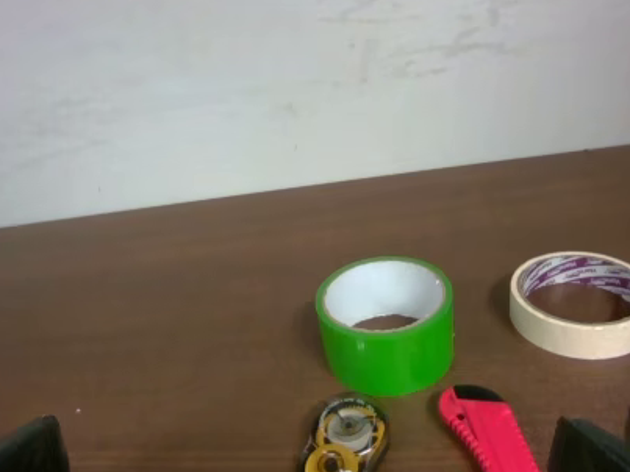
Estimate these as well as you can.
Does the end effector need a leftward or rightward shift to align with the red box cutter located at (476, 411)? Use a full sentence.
In the photo, the red box cutter is found to the right of the gripper.
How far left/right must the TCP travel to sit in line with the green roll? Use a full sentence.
Lining my fingers up with the green roll takes a sideways move of 0.057 m right.
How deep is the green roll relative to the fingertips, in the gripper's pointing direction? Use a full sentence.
For the fingertips to be even with the green roll, the arm must advance 0.262 m.
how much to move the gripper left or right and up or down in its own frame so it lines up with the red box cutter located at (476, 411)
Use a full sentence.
In the tool frame, pointing the fingers straight at the red box cutter located at (476, 411) calls for a shift of 0.090 m right and 0.126 m down.
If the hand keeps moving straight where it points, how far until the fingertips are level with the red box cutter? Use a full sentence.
Along the tool axis, the red box cutter sits beyond the tool tip by 0.151 m.
